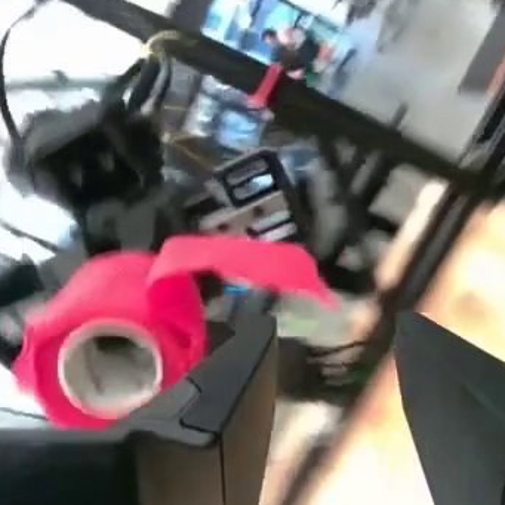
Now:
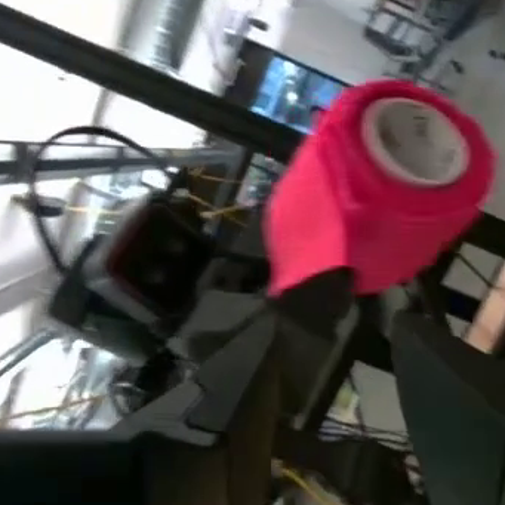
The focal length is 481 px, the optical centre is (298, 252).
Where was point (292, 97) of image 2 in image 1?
[245, 20]
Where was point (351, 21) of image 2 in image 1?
out of view
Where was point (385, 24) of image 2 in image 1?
out of view
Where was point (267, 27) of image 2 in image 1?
out of view
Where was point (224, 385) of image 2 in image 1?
on the gripper
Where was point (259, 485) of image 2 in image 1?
on the gripper
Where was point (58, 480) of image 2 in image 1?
on the gripper
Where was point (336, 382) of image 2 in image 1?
[277, 297]
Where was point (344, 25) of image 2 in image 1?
out of view
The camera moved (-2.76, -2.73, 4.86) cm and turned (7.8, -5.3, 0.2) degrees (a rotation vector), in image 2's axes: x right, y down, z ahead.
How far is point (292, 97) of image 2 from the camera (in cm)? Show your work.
Same point in image 1: (245, 20)
Lens distortion: small
Corrected for the turn = (245, 20) rotated by (-7.8, 5.3, -0.2) degrees = (291, 97)
Parallax in x = 291 − 292 = -1 px, too small to triangulate
Estimated depth ≈ 466.9 cm
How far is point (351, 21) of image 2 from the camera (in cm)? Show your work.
Same point in image 1: out of view, so can't triangulate
Estimated depth ≈ 465.5 cm
